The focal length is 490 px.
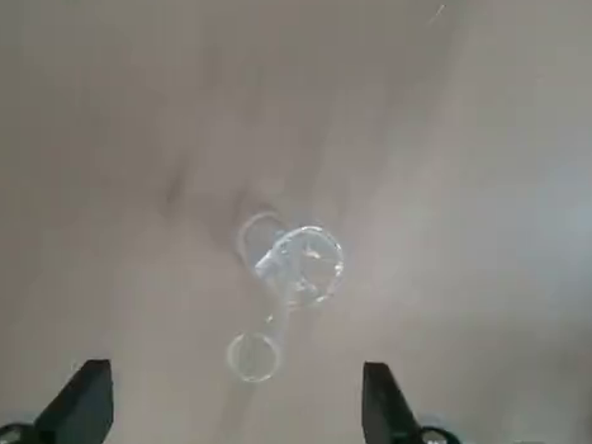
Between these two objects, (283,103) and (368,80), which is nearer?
(283,103)

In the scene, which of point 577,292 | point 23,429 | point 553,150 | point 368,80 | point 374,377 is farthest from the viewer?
point 577,292

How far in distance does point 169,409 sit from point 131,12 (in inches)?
9.86

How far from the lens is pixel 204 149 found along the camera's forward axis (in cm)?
29.6

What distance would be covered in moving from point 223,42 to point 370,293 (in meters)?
0.207

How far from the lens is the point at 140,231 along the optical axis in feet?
0.958

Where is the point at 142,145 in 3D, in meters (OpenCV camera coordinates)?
(-0.089, -0.045, 0.280)

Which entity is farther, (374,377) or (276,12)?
(276,12)

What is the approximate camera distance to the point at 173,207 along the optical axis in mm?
296

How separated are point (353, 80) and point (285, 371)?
0.210 metres

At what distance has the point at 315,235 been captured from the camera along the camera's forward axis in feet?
1.125

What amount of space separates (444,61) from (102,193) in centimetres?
24.9

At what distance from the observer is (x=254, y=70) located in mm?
297

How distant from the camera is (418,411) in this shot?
1.398 feet

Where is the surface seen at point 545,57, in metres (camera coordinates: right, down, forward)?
(0.194, -0.128, 0.391)

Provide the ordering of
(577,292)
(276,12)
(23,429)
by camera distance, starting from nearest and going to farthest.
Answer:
1. (23,429)
2. (276,12)
3. (577,292)

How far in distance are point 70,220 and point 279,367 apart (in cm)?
17.9

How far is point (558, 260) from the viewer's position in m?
0.453

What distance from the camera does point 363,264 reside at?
0.366m

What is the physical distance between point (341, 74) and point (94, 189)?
0.171 metres

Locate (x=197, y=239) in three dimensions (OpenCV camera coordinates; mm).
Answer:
(-63, 11, 308)

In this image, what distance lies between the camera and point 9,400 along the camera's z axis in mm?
283

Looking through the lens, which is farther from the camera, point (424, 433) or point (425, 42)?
point (425, 42)
